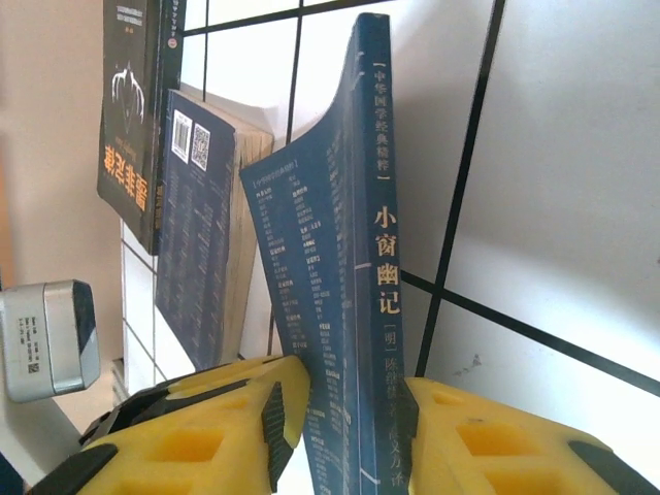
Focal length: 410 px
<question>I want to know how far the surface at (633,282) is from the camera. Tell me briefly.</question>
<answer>Estimated at 4.0 inches.</answer>
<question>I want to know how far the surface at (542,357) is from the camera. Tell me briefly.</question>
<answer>Estimated at 4.7 inches.</answer>
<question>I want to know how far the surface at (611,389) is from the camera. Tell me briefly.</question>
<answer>Estimated at 4.2 inches.</answer>
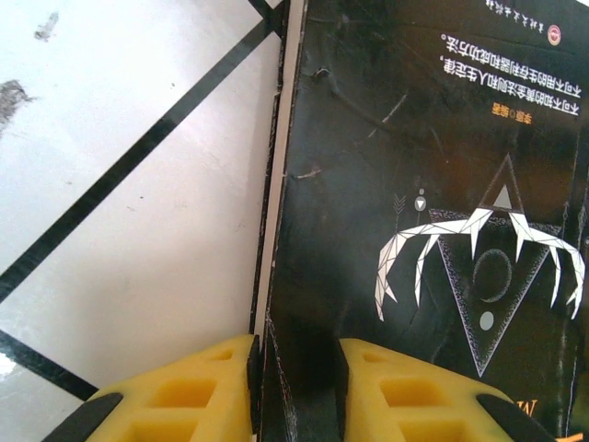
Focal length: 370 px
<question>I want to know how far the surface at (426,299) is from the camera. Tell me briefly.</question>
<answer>Estimated at 4.1 inches.</answer>
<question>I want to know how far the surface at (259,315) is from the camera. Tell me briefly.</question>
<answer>Estimated at 3.6 inches.</answer>
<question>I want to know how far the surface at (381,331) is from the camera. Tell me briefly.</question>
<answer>Estimated at 3.9 inches.</answer>
